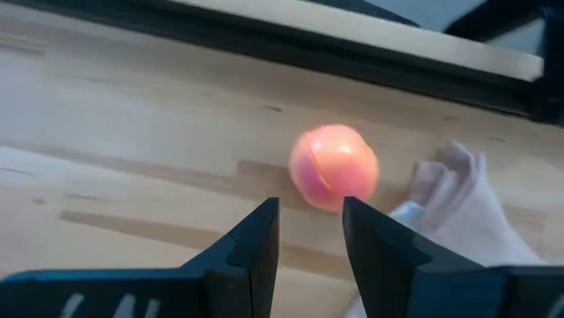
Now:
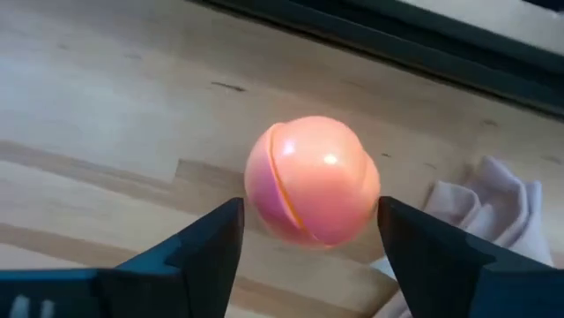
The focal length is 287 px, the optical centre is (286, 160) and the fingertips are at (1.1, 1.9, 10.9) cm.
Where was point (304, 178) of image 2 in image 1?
[333, 167]
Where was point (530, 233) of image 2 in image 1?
[480, 186]
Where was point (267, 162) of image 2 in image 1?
[308, 159]
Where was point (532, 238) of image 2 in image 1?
[482, 188]
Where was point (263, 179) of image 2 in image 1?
[305, 169]
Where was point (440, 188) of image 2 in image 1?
[421, 166]
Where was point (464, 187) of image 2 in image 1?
[437, 163]
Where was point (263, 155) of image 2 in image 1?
[304, 154]
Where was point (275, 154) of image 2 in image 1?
[313, 153]
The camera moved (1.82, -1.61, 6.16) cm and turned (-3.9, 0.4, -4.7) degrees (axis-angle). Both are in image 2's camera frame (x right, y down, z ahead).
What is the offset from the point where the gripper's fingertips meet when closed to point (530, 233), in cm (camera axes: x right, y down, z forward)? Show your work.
Same point in image 1: (480, 186)
Lens distortion: small
Corrected for the turn = (480, 186) rotated by (3.9, -0.4, 4.7) degrees = (474, 182)
Disparity in x = 474 - 530 = -56 px
Pixels from centre = 474 - 286 = 188 px
Depth = (focal length · move right - pixels from centre · move ahead) / disparity = (287 · 1.82 - 188 · 6.16) / (-56) = (522.34 - 1158.08) / (-56) = -635.74 / (-56) = 11.4 cm
Right of the camera = (x - centre x) · depth / focal length = (530 - 286) · 11.4 / 287 = 9.7 cm
Down from the camera = (y - centre y) · depth / focal length = (233 - 160) · 11.4 / 287 = 2.9 cm
From the fingertips = (right, down, depth) - fingertips = (9.7, 2.9, 11.4) - (1.1, 1.9, 10.9) = (8.6, 1.0, 0.5) cm
Is that point where the fingertips would close? no
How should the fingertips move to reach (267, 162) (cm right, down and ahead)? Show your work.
Same point in image 1: (308, 159)
Lens distortion: small
Corrected for the turn = (308, 159) rotated by (3.9, -0.4, 4.7) degrees = (307, 141)
Disparity in x = 307 - 267 = 40 px
Pixels from centre = 307 - 286 = 21 px
Depth = (focal length · move right - pixels from centre · move ahead) / disparity = (287 · 1.82 - 21 · 6.16) / 40 = (522.34 - 129.36) / 40 = 392.98 / 40 = 9.8 cm
Right of the camera = (x - centre x) · depth / focal length = (267 - 286) · 9.8 / 287 = -0.6 cm
Down from the camera = (y - centre y) · depth / focal length = (162 - 160) · 9.8 / 287 = 0.1 cm
From the fingertips = (right, down, depth) - fingertips = (-0.6, 0.1, 9.8) - (1.1, 1.9, 10.9) = (-1.7, -1.8, -1.1) cm
Is that point where the fingertips would close? no
